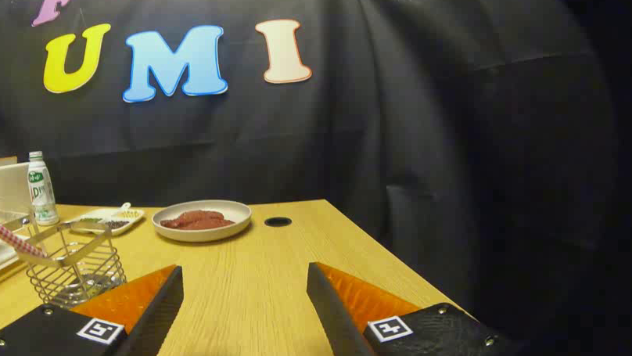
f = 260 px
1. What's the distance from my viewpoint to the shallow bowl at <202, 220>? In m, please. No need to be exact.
0.39 meters
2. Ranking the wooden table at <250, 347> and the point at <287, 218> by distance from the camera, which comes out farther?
the point at <287, 218>
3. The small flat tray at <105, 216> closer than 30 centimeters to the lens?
no
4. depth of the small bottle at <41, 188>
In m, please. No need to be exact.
0.30 meters
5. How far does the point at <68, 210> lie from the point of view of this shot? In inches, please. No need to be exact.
17 inches
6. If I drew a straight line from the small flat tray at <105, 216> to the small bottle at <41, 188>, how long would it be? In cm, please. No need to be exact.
18 centimeters
